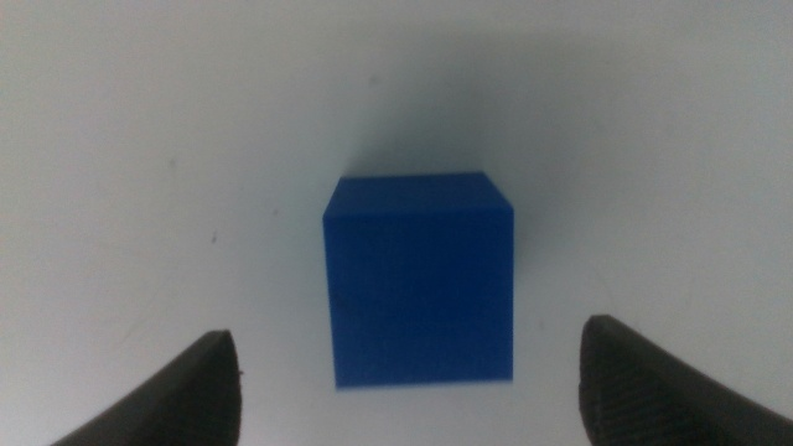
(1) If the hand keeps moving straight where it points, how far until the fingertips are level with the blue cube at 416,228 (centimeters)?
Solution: 3.0 cm in the pointing direction.
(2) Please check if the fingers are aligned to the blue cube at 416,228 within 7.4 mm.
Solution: no
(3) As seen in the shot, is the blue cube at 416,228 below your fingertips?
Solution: No.
